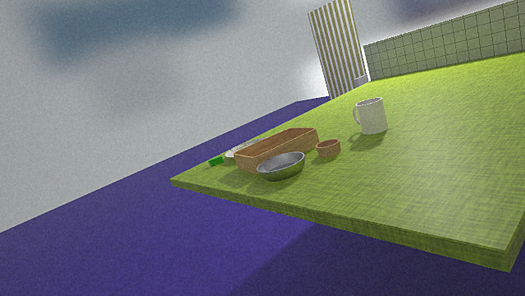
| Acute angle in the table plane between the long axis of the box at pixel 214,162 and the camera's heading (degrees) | 86 |
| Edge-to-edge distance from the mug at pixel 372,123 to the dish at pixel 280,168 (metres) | 0.220 |
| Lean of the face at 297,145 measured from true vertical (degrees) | 0 |
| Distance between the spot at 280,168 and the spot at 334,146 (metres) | 0.155 |
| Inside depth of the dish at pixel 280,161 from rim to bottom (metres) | 0.027 |
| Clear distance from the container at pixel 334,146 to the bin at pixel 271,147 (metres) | 0.068 |
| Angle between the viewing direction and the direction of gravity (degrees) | 77 |
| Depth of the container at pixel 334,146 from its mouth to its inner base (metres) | 0.026 |
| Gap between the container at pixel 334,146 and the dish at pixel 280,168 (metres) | 0.045 |
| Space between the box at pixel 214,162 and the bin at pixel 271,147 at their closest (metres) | 0.135 |
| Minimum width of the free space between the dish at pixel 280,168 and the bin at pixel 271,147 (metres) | 0.007 |
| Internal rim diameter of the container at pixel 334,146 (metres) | 0.058 |
